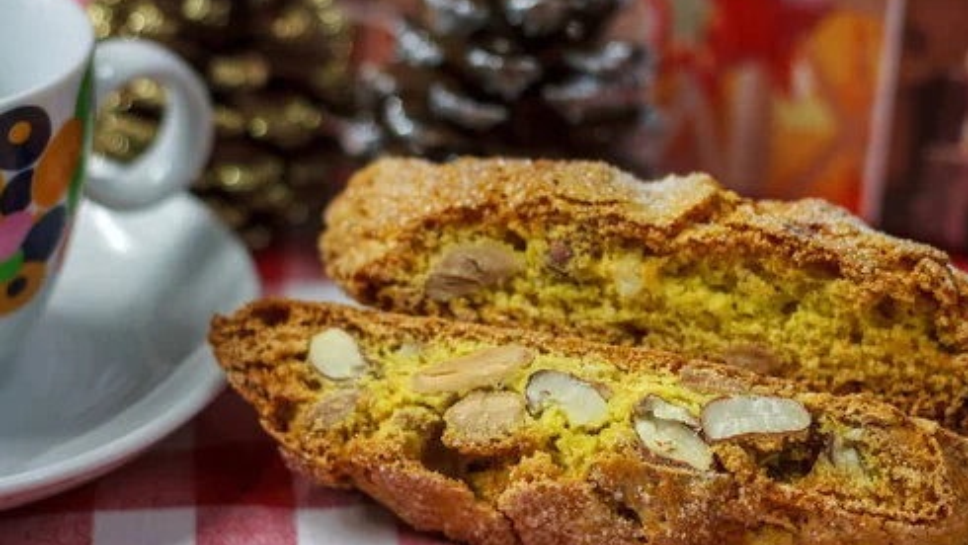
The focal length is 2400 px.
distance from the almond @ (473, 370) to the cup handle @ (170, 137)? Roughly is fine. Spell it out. Eight centimetres.
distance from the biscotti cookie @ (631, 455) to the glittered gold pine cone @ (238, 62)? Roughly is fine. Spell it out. Thirteen centimetres.
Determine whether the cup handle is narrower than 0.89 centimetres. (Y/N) N.
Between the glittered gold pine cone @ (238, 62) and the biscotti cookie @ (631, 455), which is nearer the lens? The biscotti cookie.
